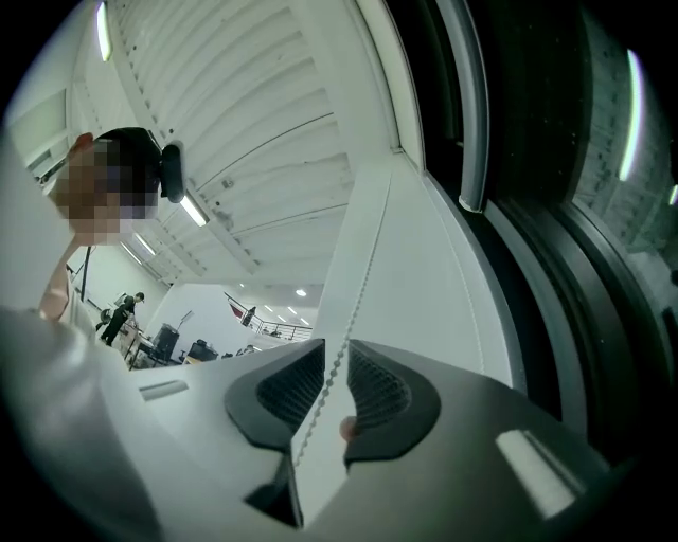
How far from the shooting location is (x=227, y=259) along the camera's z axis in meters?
2.281

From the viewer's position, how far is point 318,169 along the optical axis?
1125 millimetres

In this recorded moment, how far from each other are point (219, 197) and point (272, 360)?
2032mm

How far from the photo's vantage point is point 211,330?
3.467 meters

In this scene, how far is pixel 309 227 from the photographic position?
1554mm

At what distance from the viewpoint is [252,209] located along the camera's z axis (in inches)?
59.15

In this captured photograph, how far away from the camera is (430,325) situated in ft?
0.508

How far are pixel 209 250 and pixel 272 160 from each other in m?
2.065

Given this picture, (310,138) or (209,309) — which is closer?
(310,138)

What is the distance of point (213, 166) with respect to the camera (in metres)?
1.170

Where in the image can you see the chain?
(355, 310)

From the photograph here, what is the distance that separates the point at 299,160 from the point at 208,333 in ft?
15.495

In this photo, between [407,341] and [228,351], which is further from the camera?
[228,351]

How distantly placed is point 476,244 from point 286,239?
1765 mm

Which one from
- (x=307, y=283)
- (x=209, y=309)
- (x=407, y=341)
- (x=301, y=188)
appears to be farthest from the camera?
(x=209, y=309)

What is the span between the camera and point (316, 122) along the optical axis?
2.817 ft

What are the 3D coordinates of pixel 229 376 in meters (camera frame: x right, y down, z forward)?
(-0.046, 0.047, 0.051)

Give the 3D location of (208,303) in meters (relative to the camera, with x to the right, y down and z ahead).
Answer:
(-3.497, 1.027, 3.518)
